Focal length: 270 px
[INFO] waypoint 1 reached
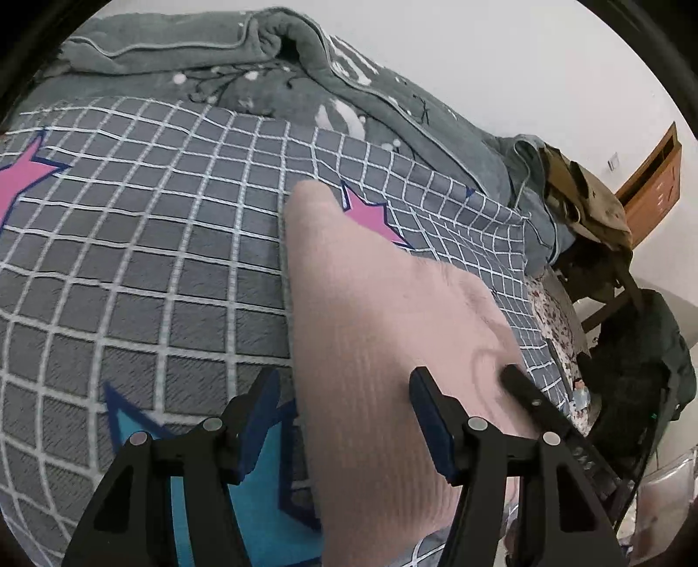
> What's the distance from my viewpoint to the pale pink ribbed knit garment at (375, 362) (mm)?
130 mm
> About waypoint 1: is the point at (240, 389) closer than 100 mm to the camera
No
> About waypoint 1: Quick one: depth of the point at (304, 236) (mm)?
193 mm
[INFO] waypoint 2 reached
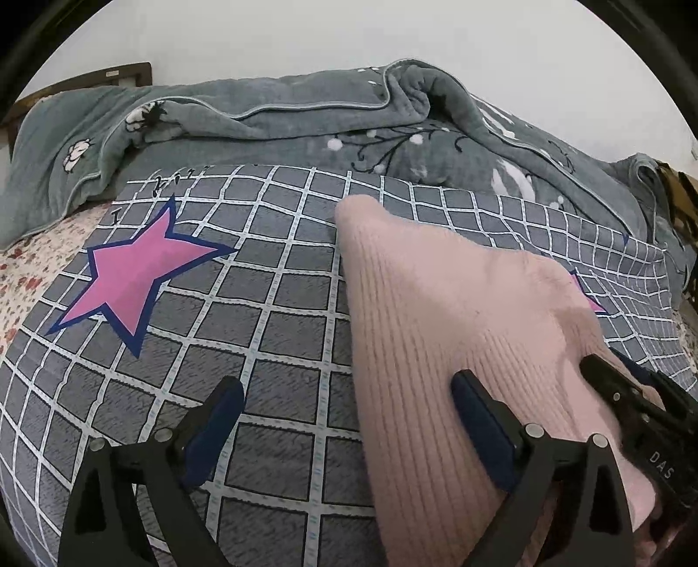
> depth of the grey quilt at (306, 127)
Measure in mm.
292 mm
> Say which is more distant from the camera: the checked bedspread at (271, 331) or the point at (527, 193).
The point at (527, 193)
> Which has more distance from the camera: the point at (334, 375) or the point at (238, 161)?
The point at (238, 161)
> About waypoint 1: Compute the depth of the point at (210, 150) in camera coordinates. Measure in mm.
248 mm
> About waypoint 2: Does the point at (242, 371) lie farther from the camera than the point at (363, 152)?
No
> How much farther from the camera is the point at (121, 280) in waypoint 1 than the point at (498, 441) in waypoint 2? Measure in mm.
62 mm
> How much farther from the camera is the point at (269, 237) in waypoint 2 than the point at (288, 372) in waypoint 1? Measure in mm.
62 mm
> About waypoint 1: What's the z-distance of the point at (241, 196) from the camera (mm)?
233 mm
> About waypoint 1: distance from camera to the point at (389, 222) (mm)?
351 mm
